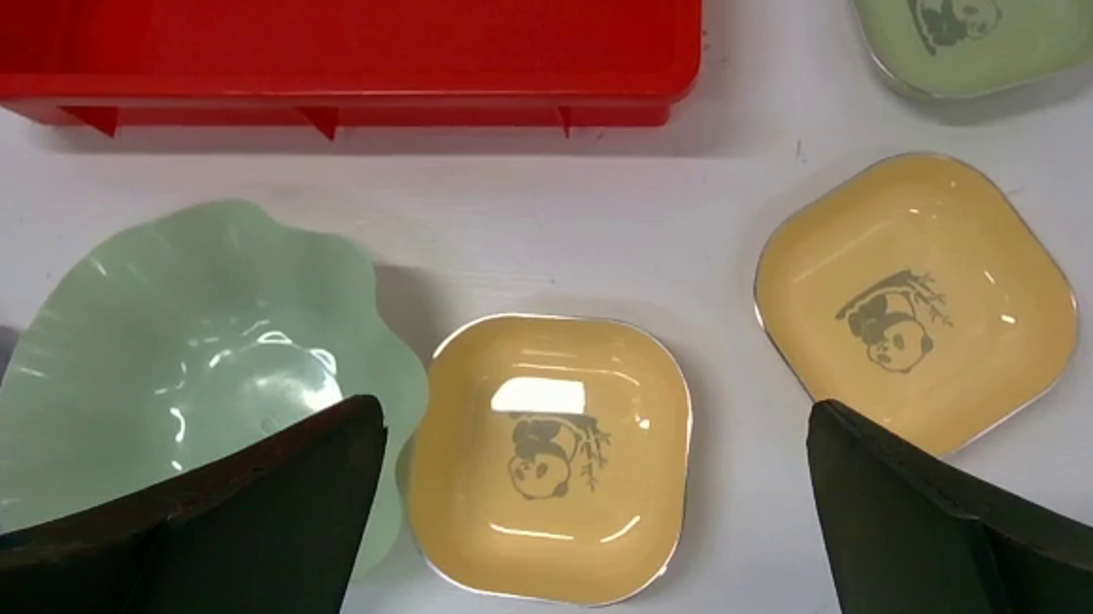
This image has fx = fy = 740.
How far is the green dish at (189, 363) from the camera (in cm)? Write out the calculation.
True size ≈ 22.1 cm
Edges: (14, 349), (421, 414)
Size in the image = √((421 − 14)² + (414 − 349)²) = 412 px
Distance from the camera = focal length × true size / size in the image = 740 × 22.1 / 412 = 39.7 cm
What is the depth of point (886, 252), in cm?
41.2
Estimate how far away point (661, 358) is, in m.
0.387
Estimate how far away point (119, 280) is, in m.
0.398
